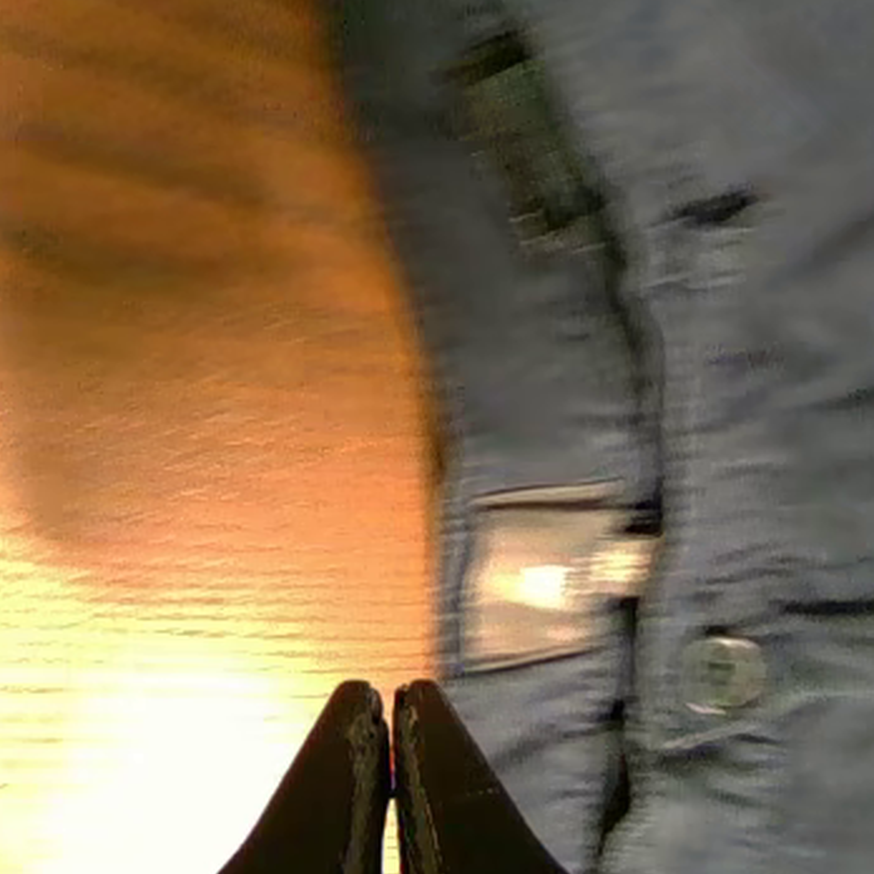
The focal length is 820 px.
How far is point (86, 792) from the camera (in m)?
0.158
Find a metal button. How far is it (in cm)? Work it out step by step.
Position in the image: (722, 661)
Edges: (724, 636), (724, 712)
Size in the image = 712 − 636 = 76 px
Real size ≈ 1.9 cm
Depth = focal length × real size ÷ size in the image = 820 × 1.9 ÷ 76 = 20.5 cm
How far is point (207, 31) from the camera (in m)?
0.147
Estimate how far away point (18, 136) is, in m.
0.140
